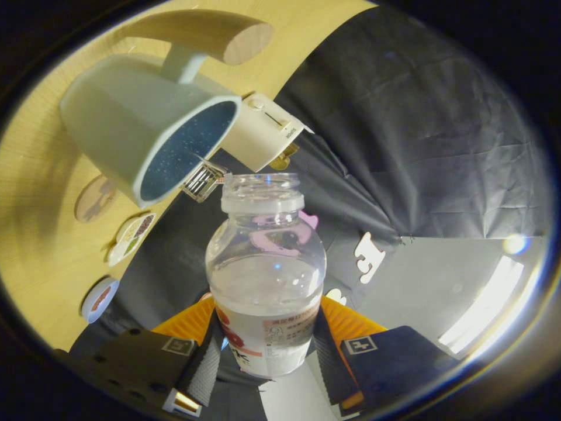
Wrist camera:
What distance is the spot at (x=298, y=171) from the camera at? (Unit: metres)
0.919 m from the camera.
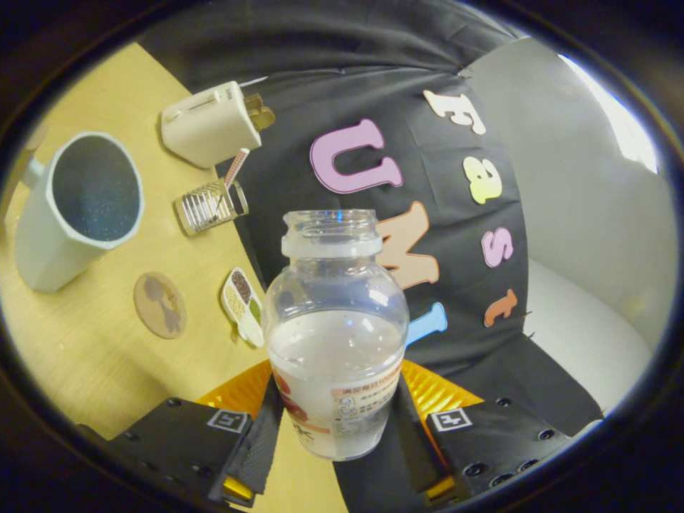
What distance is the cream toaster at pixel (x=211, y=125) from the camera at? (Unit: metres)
0.291 m from the camera.
